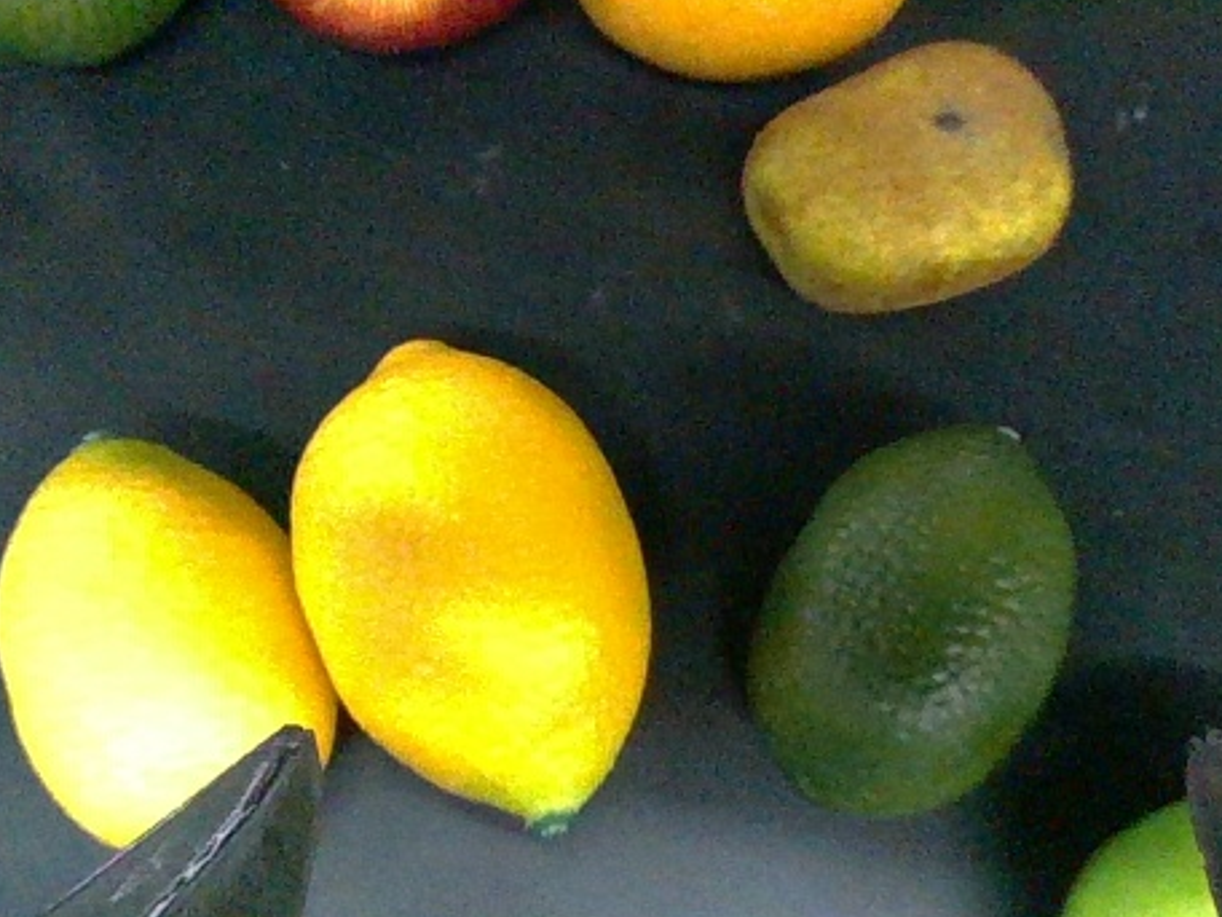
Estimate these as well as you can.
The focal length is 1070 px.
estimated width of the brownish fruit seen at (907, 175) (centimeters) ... 6.8
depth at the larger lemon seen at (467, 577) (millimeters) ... 189
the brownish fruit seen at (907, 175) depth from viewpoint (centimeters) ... 22.0
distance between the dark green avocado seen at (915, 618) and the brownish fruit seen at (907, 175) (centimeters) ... 9.4
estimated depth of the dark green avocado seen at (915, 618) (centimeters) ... 19.1
